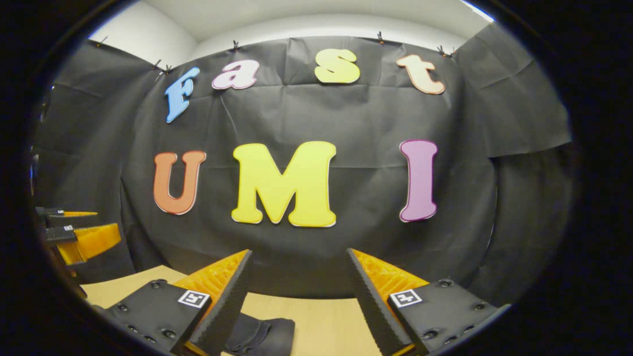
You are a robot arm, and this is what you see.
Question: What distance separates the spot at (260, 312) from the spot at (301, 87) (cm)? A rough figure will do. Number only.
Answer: 97

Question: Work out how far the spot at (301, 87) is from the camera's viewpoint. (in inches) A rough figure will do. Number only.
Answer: 26

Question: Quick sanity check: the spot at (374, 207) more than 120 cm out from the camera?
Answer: no

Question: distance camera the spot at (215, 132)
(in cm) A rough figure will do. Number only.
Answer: 63

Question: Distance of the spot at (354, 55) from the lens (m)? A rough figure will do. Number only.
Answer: 0.66

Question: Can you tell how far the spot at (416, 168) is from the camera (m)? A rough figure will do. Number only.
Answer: 0.55

